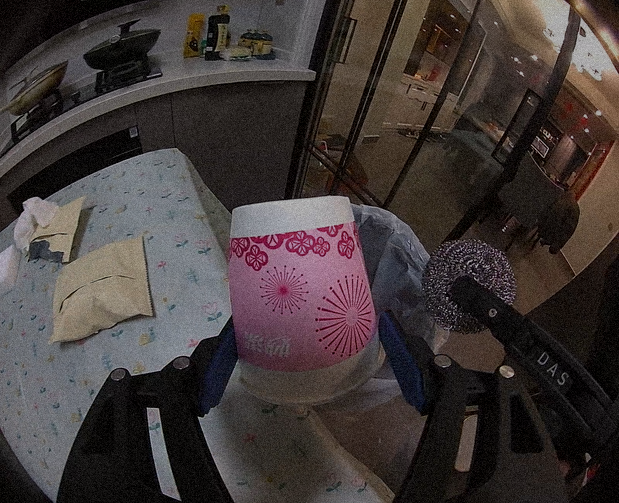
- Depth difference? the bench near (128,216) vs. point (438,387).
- About 190mm.
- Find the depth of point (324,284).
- About 85mm.
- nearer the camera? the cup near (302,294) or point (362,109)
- The cup near (302,294).
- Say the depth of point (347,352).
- About 91mm.
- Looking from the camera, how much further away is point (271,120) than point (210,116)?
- About 160mm.
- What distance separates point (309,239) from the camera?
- About 84mm.
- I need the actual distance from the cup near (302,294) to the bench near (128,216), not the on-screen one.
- About 301mm.
